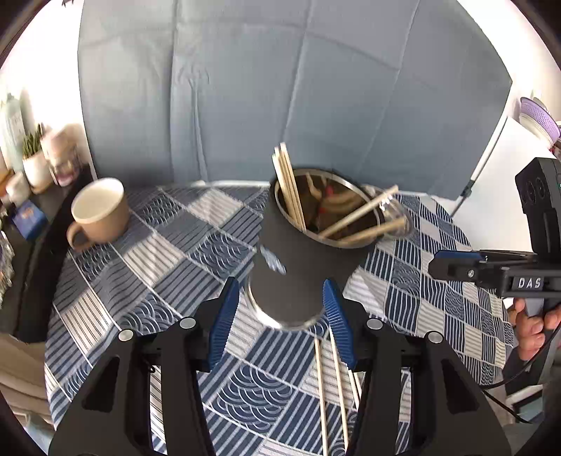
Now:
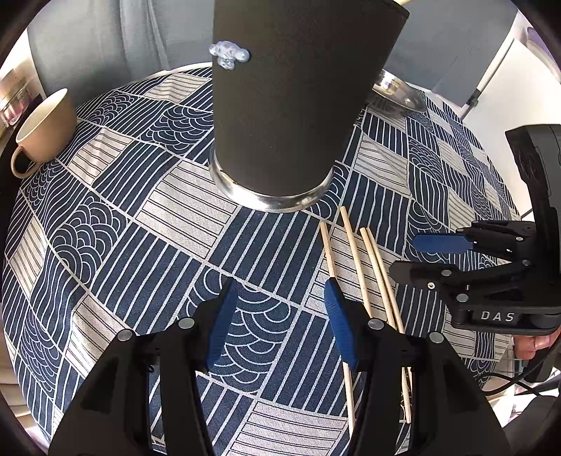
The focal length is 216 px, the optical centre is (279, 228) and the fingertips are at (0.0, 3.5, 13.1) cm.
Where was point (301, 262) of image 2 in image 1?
[300, 362]
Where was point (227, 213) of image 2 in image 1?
[256, 329]
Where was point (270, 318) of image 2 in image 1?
[279, 394]
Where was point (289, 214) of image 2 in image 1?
[295, 332]
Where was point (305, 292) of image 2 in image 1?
[301, 380]
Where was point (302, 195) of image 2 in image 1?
[305, 319]
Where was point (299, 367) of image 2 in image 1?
[295, 423]
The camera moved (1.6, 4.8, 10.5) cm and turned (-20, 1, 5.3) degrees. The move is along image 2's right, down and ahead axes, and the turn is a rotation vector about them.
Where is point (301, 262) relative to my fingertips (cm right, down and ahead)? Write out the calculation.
Match in image 1: (300, 362)
Lens distortion: too large to triangulate
Estimated depth ≈ 15.9 cm
Right of the camera = (x − centre x) × depth / focal length = (301 − 279) × 15.9 / 216 = 1.6 cm
Down from the camera = (y − centre y) × depth / focal length = (262 − 228) × 15.9 / 216 = 2.5 cm
From the fingertips = (right, down, depth) − fingertips = (1.6, 2.5, 15.9) − (0.0, 3.5, 13.1) = (1.6, -1.0, 2.8) cm
Between the fingers? no
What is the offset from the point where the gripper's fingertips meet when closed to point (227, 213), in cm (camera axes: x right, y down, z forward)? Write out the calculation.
Match in image 1: (256, 329)
Lens distortion: too large to triangulate
Estimated depth ≈ 16.6 cm
Right of the camera = (x − centre x) × depth / focal length = (227 − 279) × 16.6 / 216 = -4.0 cm
Down from the camera = (y − centre y) × depth / focal length = (213 − 228) × 16.6 / 216 = -1.2 cm
From the fingertips = (right, down, depth) − fingertips = (-4.0, -1.2, 16.6) − (0.0, 3.5, 13.1) = (-4.0, -4.7, 3.5) cm
Between the fingers? no
